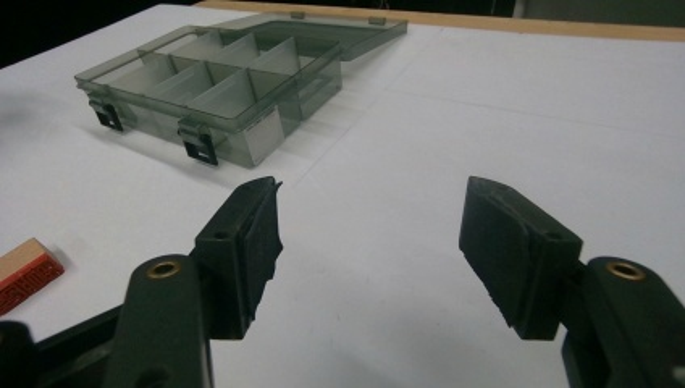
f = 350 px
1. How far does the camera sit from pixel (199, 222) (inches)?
8.4
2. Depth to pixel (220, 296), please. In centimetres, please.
7.3
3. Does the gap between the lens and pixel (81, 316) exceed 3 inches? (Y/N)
Y
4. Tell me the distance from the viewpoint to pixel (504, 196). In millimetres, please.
88
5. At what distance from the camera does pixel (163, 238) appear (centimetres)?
20.6
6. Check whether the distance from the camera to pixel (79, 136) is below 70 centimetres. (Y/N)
Y
